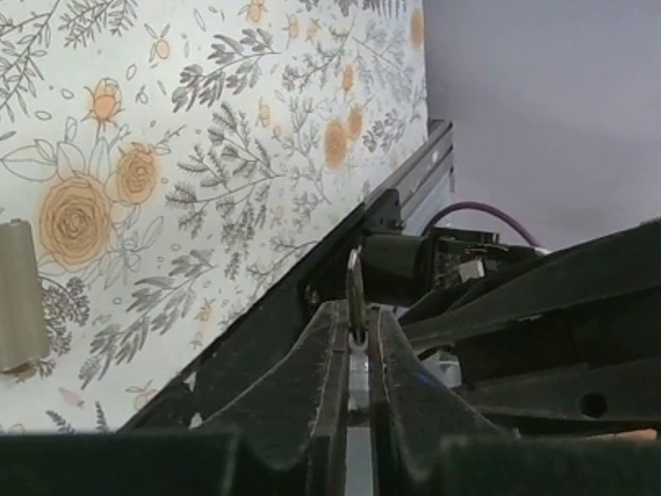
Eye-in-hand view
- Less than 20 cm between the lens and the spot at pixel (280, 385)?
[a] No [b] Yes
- b
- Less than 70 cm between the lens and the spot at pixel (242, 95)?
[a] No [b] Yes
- b
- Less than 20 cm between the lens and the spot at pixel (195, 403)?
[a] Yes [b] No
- b
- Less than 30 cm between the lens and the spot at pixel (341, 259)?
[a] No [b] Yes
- a
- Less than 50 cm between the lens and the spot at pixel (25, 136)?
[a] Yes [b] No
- a
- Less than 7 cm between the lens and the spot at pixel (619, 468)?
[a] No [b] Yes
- b
